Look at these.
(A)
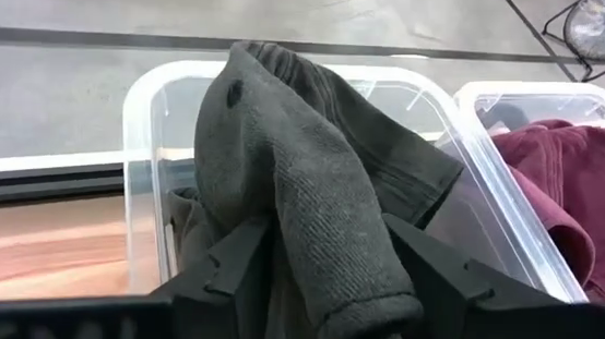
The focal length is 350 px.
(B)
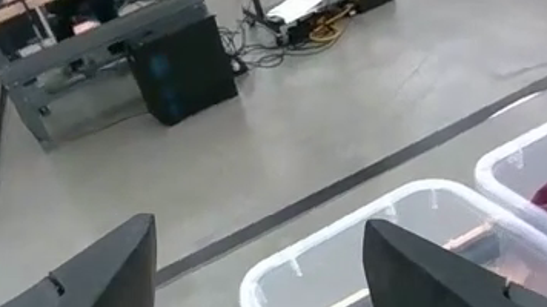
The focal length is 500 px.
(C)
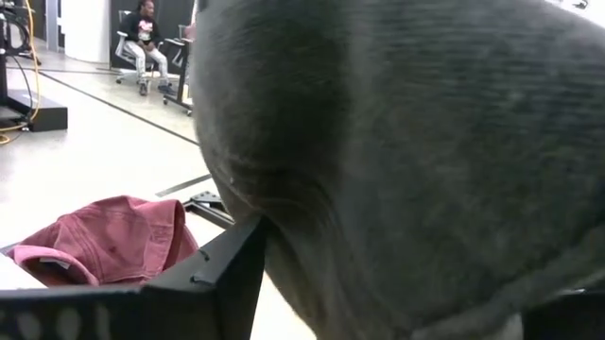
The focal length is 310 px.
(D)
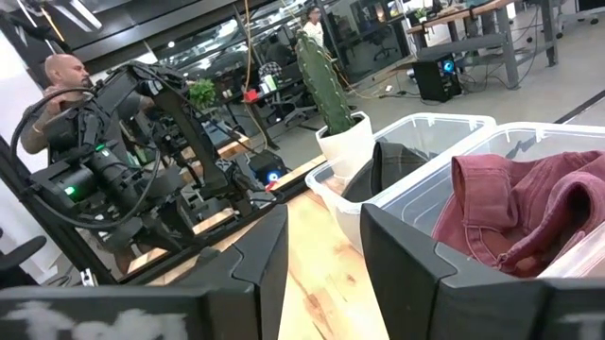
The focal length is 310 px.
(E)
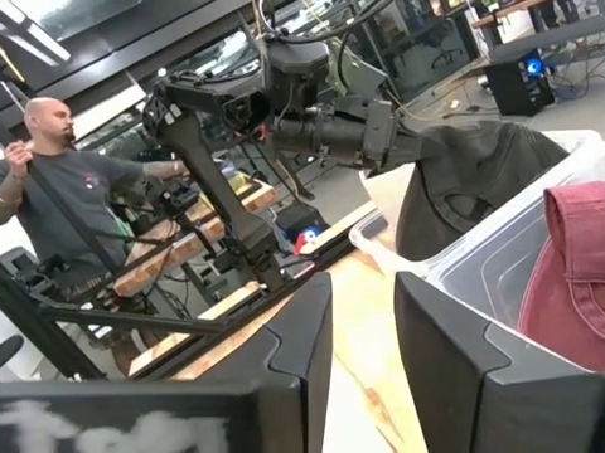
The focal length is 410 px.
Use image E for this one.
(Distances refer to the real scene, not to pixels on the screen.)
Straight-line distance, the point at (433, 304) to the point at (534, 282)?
321 mm.
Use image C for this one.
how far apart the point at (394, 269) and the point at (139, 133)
3507 mm.
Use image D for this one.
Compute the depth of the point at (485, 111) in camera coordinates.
2862 mm.
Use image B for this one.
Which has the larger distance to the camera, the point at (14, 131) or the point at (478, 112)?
The point at (14, 131).
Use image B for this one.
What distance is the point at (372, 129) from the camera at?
2198 mm.
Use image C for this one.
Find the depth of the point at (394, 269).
67 mm.
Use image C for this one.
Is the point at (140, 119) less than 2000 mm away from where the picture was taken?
No.
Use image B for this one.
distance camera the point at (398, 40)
2789 mm.
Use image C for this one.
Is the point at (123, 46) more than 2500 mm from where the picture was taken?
Yes.
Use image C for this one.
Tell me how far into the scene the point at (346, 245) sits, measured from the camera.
74 mm.
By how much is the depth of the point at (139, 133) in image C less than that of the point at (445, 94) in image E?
1811 mm.
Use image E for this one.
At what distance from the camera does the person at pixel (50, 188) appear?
1839 mm.
